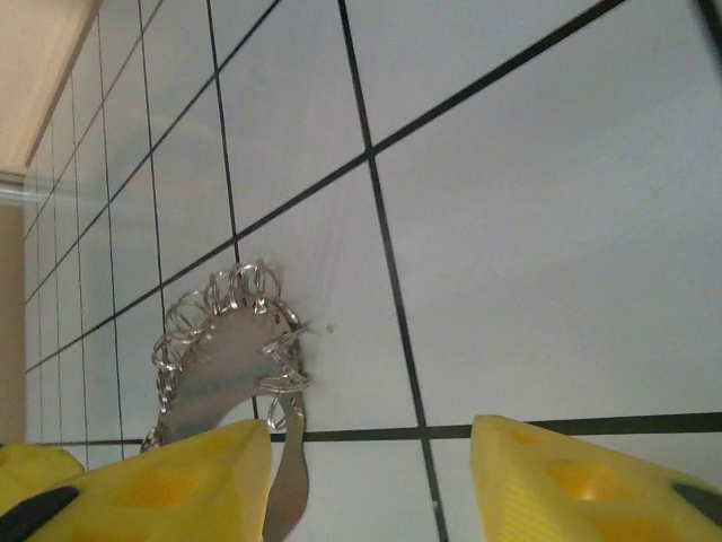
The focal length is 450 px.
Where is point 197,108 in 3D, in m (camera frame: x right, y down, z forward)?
(-0.098, -0.101, 0.268)

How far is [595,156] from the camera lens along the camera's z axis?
0.363 feet

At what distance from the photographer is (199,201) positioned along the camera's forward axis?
264 millimetres

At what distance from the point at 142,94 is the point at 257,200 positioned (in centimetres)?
19.3

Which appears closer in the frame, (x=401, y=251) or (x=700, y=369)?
(x=700, y=369)

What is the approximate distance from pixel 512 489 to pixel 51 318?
610mm

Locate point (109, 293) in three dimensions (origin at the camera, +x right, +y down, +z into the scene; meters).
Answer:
(-0.213, 0.015, 0.376)

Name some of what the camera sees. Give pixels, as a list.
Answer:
- keyring (220, 374)

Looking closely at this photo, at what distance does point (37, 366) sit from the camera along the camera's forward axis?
22.87 inches

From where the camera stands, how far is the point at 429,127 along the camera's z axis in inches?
5.79

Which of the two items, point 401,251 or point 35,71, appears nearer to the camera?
point 401,251

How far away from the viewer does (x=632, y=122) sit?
105 millimetres

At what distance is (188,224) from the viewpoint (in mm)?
273

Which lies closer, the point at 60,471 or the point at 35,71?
the point at 60,471

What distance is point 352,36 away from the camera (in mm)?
175

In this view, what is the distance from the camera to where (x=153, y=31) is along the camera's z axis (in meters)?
0.324

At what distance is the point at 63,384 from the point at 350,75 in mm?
487

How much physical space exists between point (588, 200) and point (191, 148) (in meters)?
0.236
